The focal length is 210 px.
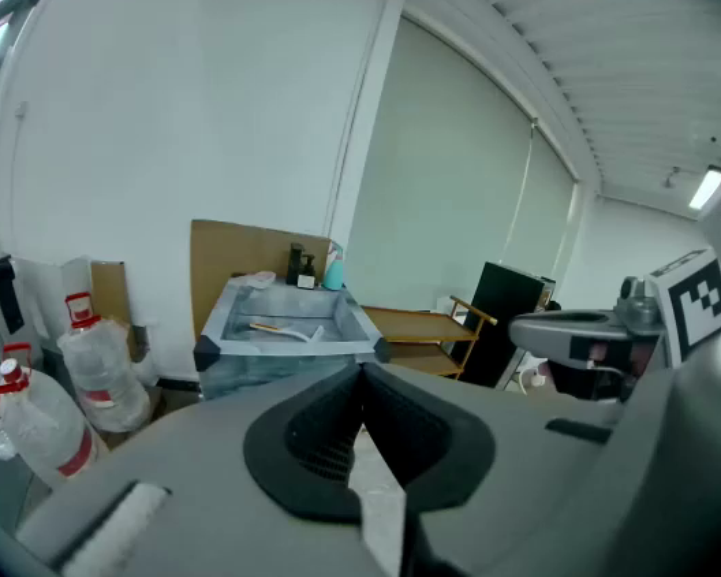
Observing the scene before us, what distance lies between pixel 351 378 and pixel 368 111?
105.8cm

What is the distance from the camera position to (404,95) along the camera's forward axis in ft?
3.01

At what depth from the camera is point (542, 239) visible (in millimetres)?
2129

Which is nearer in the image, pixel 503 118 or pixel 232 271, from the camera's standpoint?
pixel 232 271

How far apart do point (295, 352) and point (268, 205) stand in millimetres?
629

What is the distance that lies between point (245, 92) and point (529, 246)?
9.537 feet

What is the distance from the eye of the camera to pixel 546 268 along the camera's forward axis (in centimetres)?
244.8

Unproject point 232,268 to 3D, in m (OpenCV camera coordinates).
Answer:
(-0.554, -0.076, 0.806)

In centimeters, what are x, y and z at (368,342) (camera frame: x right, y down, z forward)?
(2.2, 15.7, 59.3)

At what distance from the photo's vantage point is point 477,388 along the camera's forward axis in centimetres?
7.6

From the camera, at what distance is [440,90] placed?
3.188 feet

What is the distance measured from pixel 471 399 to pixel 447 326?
1177 millimetres

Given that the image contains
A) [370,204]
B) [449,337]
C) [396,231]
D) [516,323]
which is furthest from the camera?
[396,231]

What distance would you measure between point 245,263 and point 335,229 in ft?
1.41

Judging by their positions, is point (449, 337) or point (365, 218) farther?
point (365, 218)

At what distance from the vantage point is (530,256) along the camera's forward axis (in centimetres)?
211.3

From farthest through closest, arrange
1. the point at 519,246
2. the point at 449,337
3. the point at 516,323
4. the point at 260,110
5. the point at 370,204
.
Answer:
the point at 519,246
the point at 370,204
the point at 449,337
the point at 260,110
the point at 516,323

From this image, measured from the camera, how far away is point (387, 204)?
117.2 centimetres

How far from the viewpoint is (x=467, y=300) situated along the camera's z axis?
1.86 metres

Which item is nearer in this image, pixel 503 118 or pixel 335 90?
pixel 335 90

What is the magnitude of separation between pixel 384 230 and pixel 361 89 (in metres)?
0.78

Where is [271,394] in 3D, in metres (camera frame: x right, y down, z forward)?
(-0.035, 0.043, 0.075)

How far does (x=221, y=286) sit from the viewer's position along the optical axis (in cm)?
81.7
